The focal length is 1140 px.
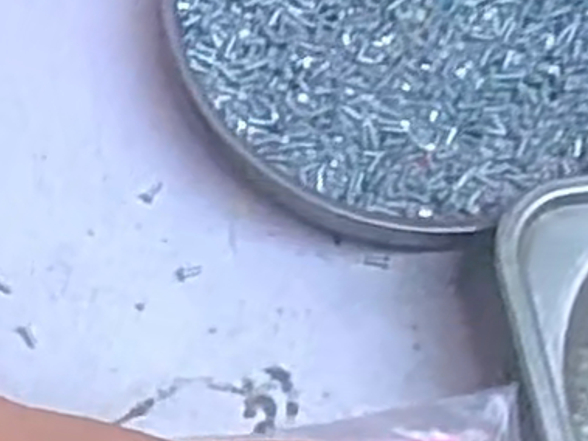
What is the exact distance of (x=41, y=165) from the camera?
31.1 centimetres

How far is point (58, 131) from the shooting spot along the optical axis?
315mm

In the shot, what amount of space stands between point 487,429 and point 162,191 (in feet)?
0.353

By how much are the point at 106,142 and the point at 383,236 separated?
81mm

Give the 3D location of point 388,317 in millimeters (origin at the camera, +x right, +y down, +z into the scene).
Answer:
(25, 26, 308)

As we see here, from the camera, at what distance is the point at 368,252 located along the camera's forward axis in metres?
0.313

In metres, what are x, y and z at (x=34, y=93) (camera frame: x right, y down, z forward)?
(-0.074, -0.036, 0.319)

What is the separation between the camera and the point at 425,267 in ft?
1.032

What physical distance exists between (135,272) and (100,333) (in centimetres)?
1.9

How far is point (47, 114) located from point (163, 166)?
0.037m

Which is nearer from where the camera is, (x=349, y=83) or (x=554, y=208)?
(x=554, y=208)

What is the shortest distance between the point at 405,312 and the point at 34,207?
104 millimetres

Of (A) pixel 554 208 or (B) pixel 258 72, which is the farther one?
(B) pixel 258 72

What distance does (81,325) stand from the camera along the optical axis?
0.297 metres

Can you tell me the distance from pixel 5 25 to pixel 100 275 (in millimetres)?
83

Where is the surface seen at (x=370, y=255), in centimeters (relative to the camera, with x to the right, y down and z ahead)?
(2.0, 0.9, 31.4)

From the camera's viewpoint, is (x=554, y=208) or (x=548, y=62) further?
(x=548, y=62)

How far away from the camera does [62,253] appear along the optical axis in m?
0.302

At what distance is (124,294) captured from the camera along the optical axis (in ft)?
0.989

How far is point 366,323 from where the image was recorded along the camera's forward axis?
0.307 metres

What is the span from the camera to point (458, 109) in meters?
0.327
